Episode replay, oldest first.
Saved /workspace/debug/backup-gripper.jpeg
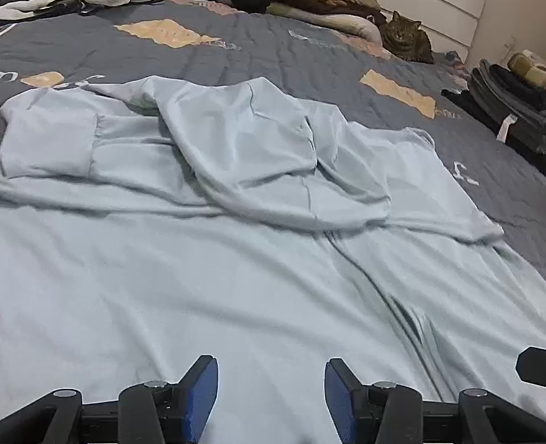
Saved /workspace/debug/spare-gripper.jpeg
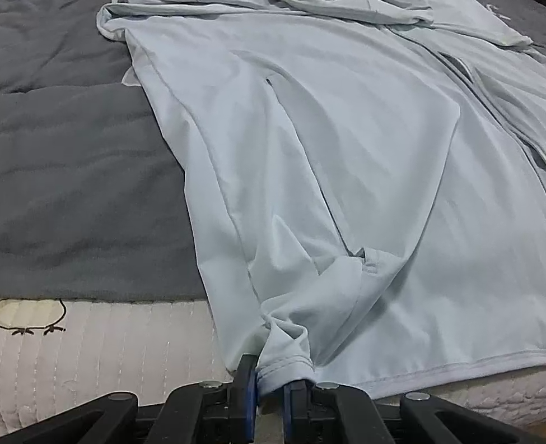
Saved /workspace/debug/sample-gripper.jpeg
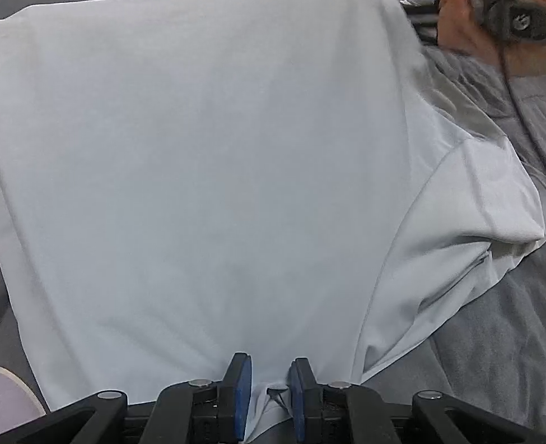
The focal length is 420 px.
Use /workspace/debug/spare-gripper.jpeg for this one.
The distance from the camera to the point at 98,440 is 7.1 centimetres.
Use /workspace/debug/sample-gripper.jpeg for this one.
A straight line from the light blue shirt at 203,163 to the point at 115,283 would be 6.9 centimetres long.
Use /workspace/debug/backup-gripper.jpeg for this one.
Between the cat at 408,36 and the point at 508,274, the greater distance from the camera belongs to the cat at 408,36.
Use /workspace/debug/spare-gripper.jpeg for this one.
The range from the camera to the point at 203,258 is 19.3 centimetres.
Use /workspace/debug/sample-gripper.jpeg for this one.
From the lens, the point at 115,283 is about 16.2 centimetres away.
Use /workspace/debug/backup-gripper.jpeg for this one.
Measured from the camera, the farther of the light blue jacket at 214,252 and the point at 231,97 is the point at 231,97.
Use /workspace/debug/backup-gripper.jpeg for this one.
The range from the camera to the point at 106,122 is 35.8 centimetres.
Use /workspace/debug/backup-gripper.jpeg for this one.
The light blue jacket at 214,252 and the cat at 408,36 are 151.6 centimetres apart.
